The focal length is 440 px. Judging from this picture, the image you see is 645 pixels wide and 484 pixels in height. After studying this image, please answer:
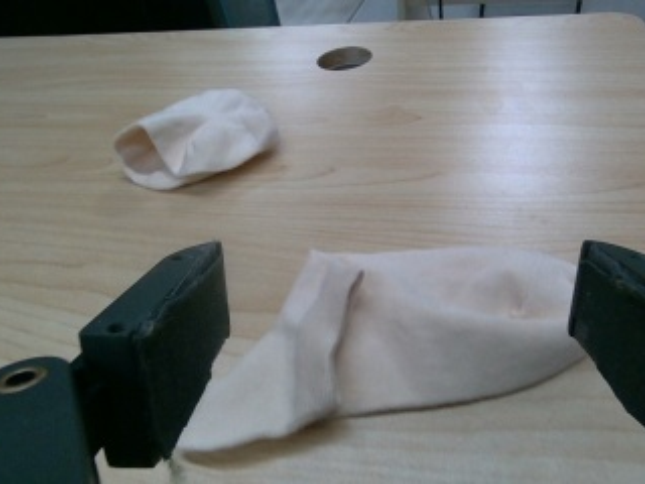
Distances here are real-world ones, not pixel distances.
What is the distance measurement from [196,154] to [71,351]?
12.8 cm

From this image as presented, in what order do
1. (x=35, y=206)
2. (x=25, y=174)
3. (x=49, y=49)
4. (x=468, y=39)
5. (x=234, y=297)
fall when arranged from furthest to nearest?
(x=49, y=49)
(x=468, y=39)
(x=25, y=174)
(x=35, y=206)
(x=234, y=297)

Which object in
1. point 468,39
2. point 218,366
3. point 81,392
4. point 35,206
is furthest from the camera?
point 468,39

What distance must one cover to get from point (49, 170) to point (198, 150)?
13.4 centimetres

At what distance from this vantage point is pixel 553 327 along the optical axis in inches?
6.61

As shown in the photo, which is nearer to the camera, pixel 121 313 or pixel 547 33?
pixel 121 313

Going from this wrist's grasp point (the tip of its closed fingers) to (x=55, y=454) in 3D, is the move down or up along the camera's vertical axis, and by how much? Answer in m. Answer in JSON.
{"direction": "down", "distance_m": 0.017}

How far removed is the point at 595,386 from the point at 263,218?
0.587 ft

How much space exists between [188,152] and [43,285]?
0.107m

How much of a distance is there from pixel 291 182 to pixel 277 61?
0.188 metres

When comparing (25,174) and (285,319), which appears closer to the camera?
(285,319)

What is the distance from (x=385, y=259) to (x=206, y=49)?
35.1 centimetres

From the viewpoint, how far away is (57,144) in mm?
361

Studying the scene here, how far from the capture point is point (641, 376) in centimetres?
6.8

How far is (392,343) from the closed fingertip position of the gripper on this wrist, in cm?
7.7

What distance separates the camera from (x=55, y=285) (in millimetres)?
245

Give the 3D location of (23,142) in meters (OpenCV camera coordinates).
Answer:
(-0.240, -0.081, 0.376)

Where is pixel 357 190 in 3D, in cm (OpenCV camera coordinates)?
(2.1, -3.0, 25.4)

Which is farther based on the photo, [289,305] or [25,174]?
[25,174]

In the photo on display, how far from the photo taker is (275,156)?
294 millimetres

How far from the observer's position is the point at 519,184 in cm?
23.3

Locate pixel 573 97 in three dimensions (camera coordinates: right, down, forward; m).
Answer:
(0.171, -0.098, 0.282)

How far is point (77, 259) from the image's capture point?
256 millimetres

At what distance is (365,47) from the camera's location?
15.57 inches

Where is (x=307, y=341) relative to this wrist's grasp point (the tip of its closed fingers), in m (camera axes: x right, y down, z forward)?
(-0.025, 0.035, 0.074)

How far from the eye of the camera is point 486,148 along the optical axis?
260mm

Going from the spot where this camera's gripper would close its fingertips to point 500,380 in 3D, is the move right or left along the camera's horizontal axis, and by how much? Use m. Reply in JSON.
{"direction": "right", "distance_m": 0.047}
